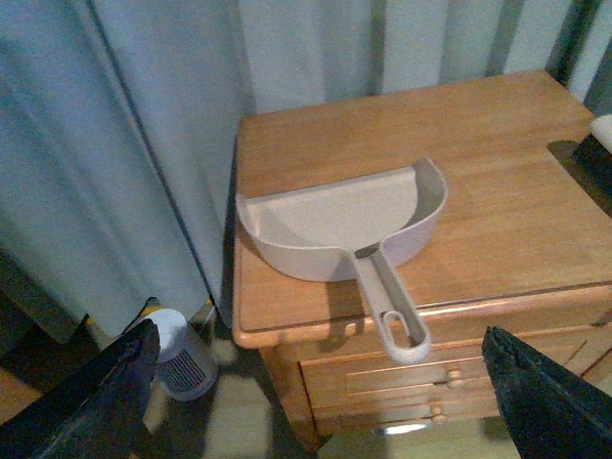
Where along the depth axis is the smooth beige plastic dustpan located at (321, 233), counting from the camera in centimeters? 45cm
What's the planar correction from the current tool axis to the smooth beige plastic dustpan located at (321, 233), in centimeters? 3cm to the right and 14cm down
